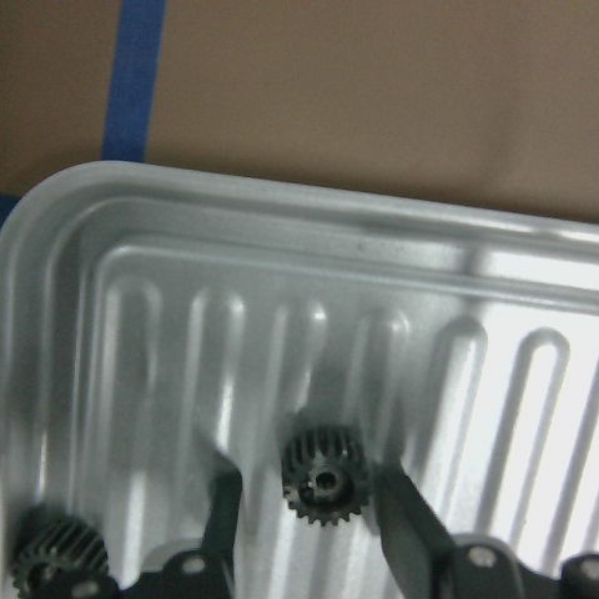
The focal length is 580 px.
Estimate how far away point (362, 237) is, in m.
0.137
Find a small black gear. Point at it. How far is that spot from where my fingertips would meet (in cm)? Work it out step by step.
Where the fingertips would meet: pixel (316, 508), depth ≈ 16.0 cm
Small black gear: pixel (325, 467), depth ≈ 13.9 cm
Forward = object depth - fingertip depth = 13.9 - 16.0 = -2.1 cm
Right of the fingertips ≈ 0.1 cm
Down from the fingertips ≈ -1.7 cm
Distance = sqrt(forward^2 + right^2 + down^2) = sqrt((-2.1)^2 + 0.1^2 + (-1.7)^2) = 2.7 cm
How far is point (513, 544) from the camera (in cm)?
15.4
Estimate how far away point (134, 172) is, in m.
0.128
